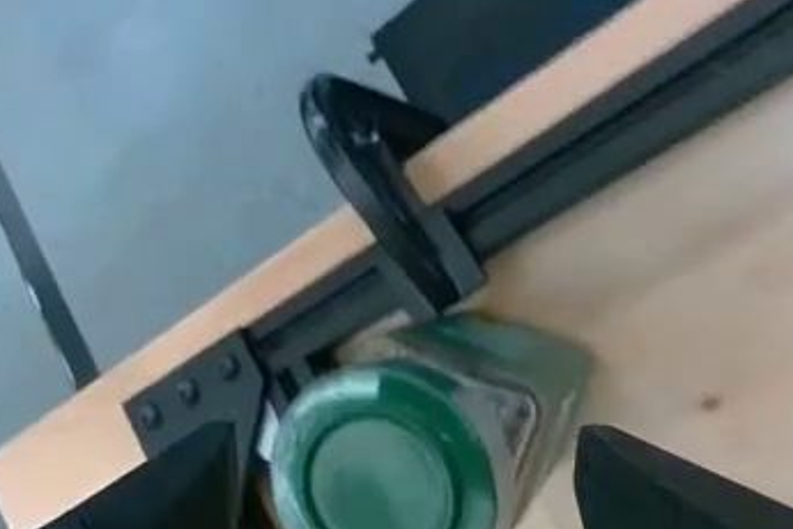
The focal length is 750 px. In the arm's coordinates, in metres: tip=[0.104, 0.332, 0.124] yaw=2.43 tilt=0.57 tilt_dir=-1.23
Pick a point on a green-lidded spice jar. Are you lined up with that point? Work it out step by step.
Green-lidded spice jar: at (424, 435)
Where the gripper would land: (450, 427)
Error right in the image ≈ -0.004 m
Error up in the image ≈ -0.001 m
Image right, in the arm's axes = (cos(yaw), sin(yaw)) = (cos(2.43), sin(2.43)) = (-0.757, 0.653)
Image up, in the arm's axes = (-sin(yaw), cos(yaw)) = (-0.653, -0.757)
Move = error right × image right + error up × image up = -0.004 × (-0.757, 0.653) + (-0.001) × (-0.653, -0.757) = (0.004, -0.002) m
Target = tip + move = (0.104, 0.332) + (0.004, -0.002) = (0.108, 0.330) m
Distance to move = √(0.004² + (-0.002)²) = 0.004 m
Lined up (within 0.02 m)? 0.004 < 0.02, so yes
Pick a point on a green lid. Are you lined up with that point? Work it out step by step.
Green lid: at (385, 472)
Where the gripper would land: (450, 427)
Error right in the image ≈ -0.011 m
Error up in the image ≈ -0.008 m
Image right, in the arm's axes = (cos(yaw), sin(yaw)) = (cos(2.43), sin(2.43)) = (-0.757, 0.653)
Image up, in the arm's axes = (-sin(yaw), cos(yaw)) = (-0.653, -0.757)
Move = error right × image right + error up × image up = -0.011 × (-0.757, 0.653) + (-0.008) × (-0.653, -0.757) = (0.014, -0.001) m
Target = tip + move = (0.104, 0.332) + (0.014, -0.001) = (0.118, 0.331) m
Distance to move = √(0.014² + (-0.001)²) = 0.014 m
Lined up (within 0.02 m)? 0.014 < 0.02, so yes
